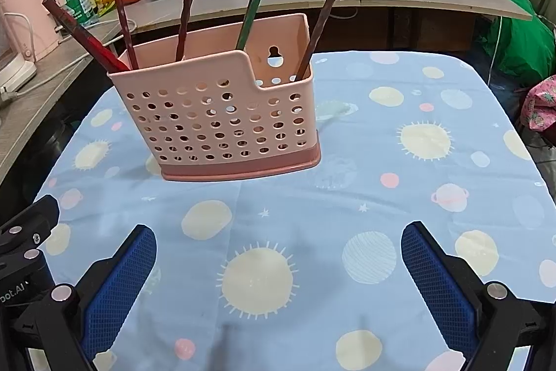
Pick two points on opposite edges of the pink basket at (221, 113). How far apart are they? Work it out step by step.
True size ≈ 15.9 cm
Opposite edges: (205, 29), (230, 179)
Apparent size = √((230 − 205)² + (179 − 29)²) = 152 px
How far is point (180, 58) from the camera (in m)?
0.291
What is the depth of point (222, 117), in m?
0.272
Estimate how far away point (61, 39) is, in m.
0.644
